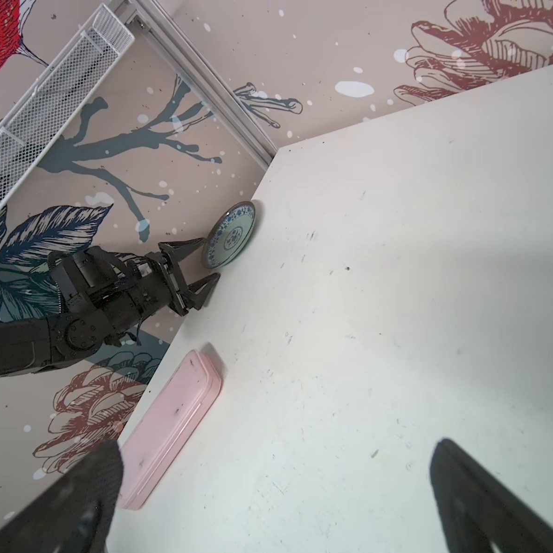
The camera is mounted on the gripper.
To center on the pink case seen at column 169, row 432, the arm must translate left.
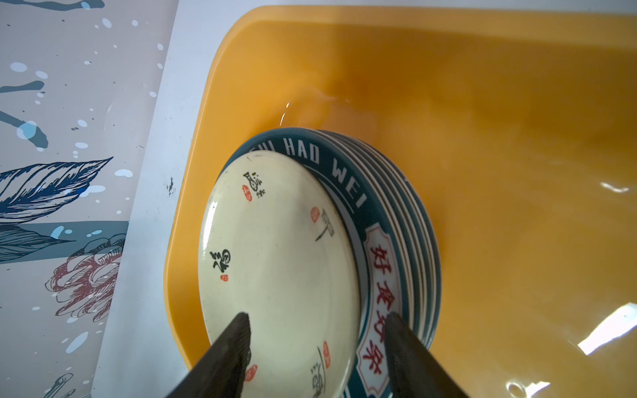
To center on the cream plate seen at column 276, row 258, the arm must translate left.
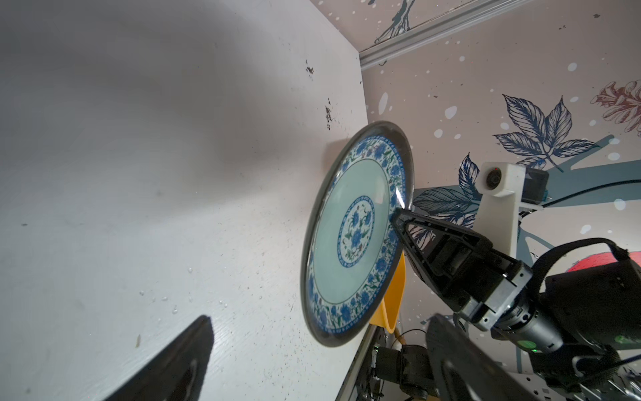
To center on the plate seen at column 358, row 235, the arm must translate right.
